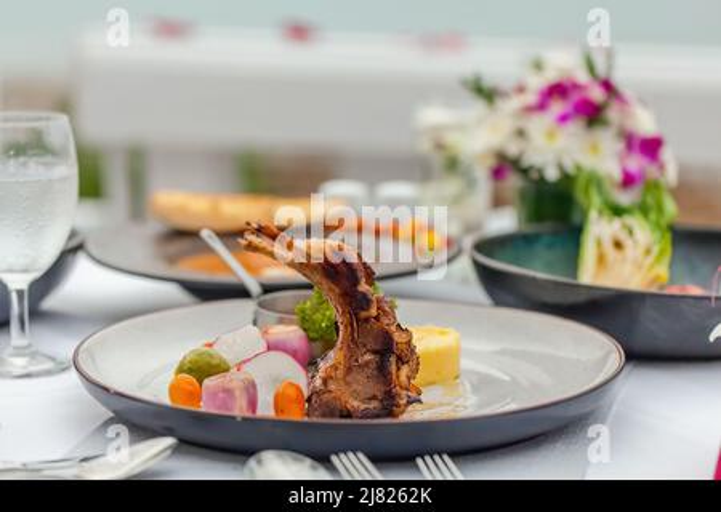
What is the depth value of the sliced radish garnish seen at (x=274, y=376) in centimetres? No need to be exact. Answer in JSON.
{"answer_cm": 98}
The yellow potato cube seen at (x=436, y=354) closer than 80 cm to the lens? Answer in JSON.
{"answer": false}
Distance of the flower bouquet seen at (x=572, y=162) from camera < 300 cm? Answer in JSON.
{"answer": true}
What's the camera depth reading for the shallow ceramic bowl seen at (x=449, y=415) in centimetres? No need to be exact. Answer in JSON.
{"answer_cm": 99}
